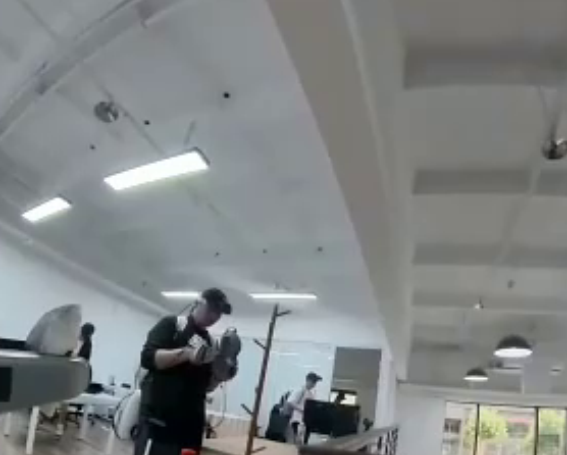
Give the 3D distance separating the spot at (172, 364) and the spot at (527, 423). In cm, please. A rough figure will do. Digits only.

751

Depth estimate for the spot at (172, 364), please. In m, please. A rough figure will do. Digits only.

1.66

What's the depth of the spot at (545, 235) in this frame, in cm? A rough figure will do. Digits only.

362

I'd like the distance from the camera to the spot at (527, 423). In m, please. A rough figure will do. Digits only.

4.66

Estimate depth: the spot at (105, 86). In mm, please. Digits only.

3058

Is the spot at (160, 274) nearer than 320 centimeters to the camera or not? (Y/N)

N

